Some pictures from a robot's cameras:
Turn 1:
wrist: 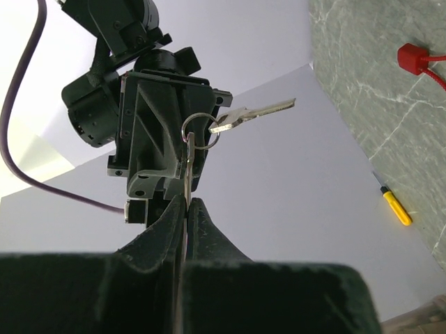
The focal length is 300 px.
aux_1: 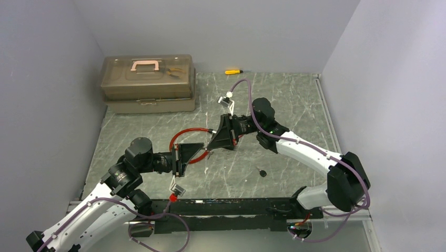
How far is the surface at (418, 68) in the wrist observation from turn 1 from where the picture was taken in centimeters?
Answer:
40.9
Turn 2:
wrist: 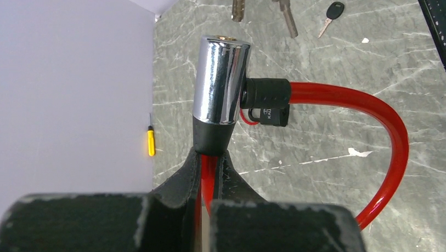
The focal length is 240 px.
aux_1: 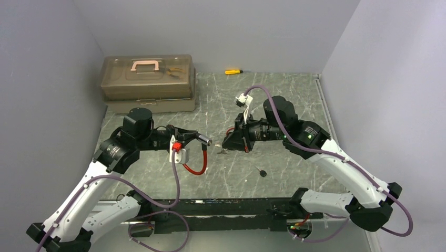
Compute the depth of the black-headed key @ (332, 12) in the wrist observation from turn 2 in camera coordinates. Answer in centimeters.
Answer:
41.1
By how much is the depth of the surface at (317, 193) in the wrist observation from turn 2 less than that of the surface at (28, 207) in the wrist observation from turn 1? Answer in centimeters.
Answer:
63.9
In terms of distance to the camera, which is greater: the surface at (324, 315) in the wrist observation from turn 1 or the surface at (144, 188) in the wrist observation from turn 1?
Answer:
surface at (144, 188) in the wrist observation from turn 1
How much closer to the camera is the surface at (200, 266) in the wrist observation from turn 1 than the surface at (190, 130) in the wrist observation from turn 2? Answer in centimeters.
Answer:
60.9
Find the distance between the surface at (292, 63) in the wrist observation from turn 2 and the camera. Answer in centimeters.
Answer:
45.6
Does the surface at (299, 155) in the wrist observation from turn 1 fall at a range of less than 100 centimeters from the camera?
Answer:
yes
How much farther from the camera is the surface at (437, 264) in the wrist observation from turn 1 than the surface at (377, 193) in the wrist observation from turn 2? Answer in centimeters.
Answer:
39.0
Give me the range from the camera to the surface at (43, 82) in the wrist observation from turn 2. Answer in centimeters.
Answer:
59.3
